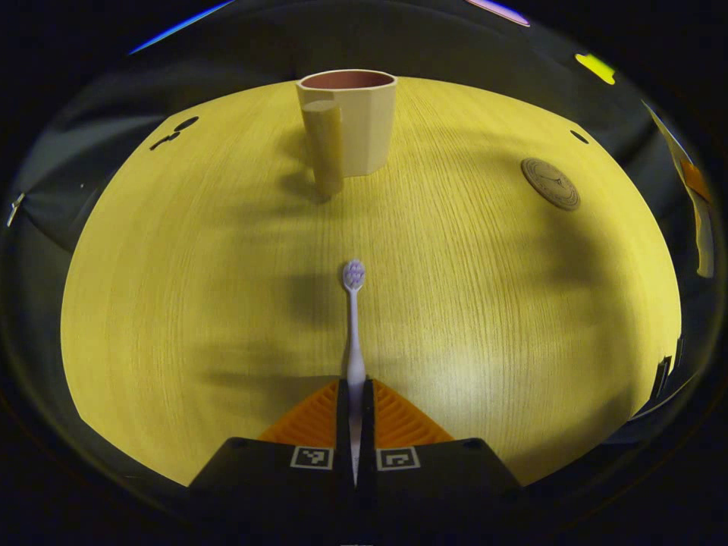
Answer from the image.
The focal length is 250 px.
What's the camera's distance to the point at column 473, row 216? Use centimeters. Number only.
19.1
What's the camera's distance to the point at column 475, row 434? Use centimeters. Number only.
12.3
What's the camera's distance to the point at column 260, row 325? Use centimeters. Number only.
15.0
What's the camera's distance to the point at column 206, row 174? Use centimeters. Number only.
20.7
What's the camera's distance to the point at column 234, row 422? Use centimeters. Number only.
12.1
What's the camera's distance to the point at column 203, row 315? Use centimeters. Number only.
15.1
